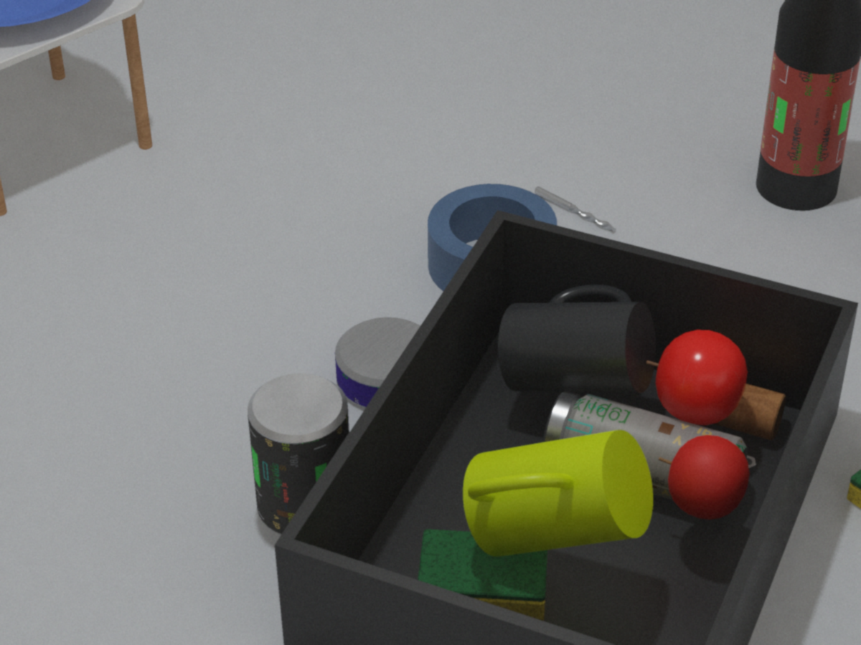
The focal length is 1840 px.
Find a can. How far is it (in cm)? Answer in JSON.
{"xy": [293, 441], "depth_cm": 132.6}
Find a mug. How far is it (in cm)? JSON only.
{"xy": [558, 494], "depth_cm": 125.5}
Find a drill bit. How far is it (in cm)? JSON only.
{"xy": [572, 208], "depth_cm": 169.8}
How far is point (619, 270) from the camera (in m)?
1.482
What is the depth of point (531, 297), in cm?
154.0
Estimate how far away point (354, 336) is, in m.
1.520
